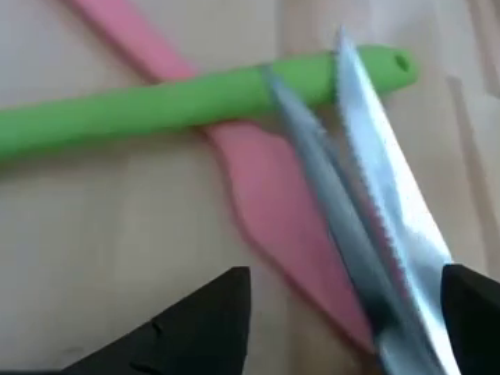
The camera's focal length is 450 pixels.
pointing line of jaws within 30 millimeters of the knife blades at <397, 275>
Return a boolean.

true

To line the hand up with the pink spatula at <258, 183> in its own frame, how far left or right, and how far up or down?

left: 2.4 centimeters and up: 2.1 centimeters

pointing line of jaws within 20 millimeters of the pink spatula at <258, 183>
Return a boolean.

false

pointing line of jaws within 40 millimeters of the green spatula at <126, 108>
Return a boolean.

false

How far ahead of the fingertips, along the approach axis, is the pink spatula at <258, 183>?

1.8 centimeters

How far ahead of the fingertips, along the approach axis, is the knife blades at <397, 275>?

1.0 centimeters

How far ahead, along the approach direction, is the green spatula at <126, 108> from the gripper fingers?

0.6 centimeters

